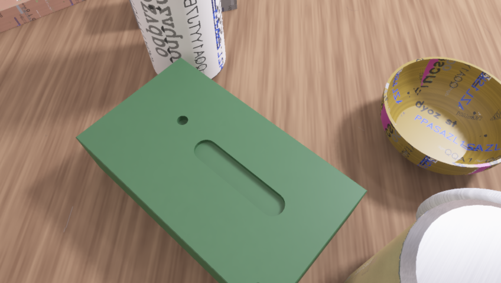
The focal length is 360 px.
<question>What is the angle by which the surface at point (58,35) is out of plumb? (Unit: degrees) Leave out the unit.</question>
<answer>90</answer>
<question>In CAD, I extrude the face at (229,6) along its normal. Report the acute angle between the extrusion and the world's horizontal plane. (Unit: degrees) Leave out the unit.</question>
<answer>0</answer>
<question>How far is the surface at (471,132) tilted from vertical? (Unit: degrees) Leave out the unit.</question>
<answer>50</answer>
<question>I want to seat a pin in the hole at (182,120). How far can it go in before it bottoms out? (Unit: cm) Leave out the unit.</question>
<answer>0.5</answer>
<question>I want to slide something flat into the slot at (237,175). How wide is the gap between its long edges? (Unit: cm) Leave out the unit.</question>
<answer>1.5</answer>
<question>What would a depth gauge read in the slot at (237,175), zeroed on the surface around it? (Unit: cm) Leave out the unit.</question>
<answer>0.3</answer>
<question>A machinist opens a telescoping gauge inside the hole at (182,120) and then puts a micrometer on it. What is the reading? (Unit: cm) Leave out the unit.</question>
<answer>0.8</answer>
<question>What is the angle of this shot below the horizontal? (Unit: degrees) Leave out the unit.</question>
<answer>60</answer>
